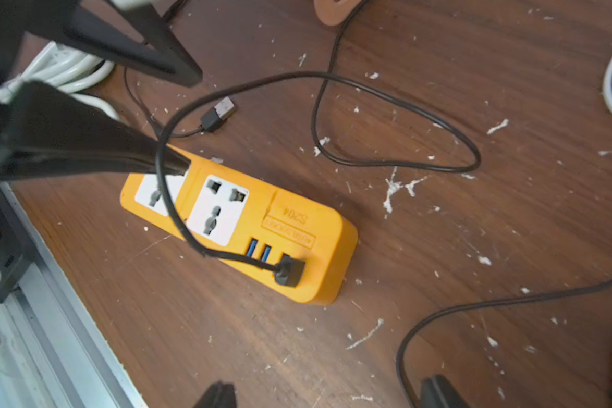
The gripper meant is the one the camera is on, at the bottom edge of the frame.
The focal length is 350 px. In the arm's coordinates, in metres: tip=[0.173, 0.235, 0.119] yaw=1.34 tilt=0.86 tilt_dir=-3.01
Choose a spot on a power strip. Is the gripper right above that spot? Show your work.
Power strip: at (239, 213)
Spot straight below the gripper: (383, 364)
Gap right in the picture ≈ -0.072 m
Gap up in the picture ≈ 0.075 m
Picture right, in the arm's axes = (cos(yaw), sin(yaw)) = (cos(1.34), sin(1.34)) = (0.229, 0.973)
Picture up, in the arm's axes = (-sin(yaw), cos(yaw)) = (-0.973, 0.229)
Move = gap right · picture right + gap up · picture up = -0.072 · (0.229, 0.973) + 0.075 · (-0.973, 0.229) = (-0.089, -0.053) m
Goal = tip + move = (0.173, 0.235) + (-0.089, -0.053) = (0.084, 0.182) m
Length of the move = √((-0.089)² + (-0.053)²) = 0.104 m
Lined up (within 0.02 m)? 0.104 ≥ 0.02, so no
